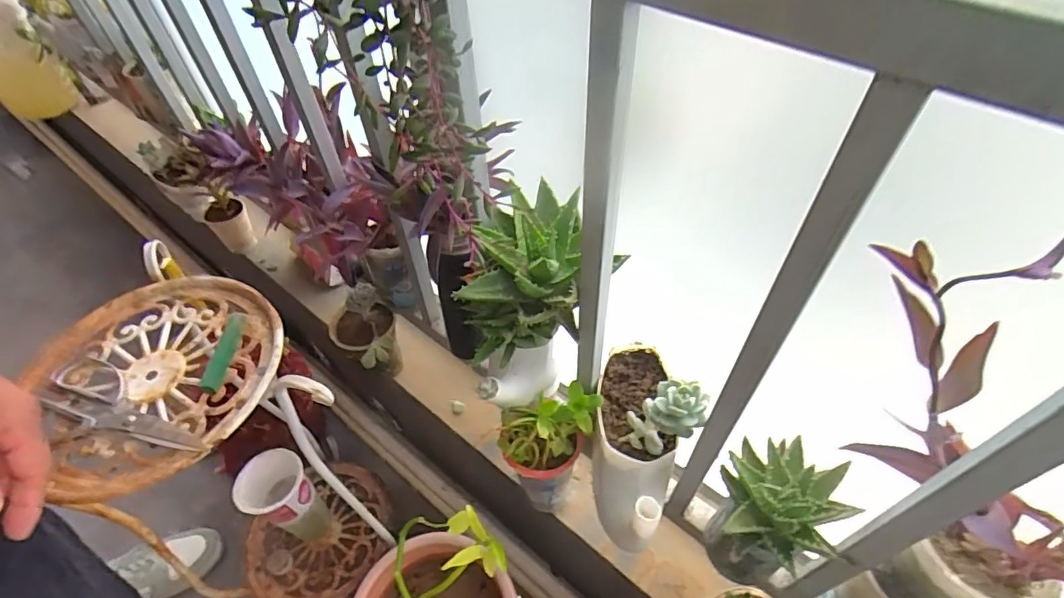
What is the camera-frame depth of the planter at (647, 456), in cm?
49.7
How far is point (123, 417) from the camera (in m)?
0.45
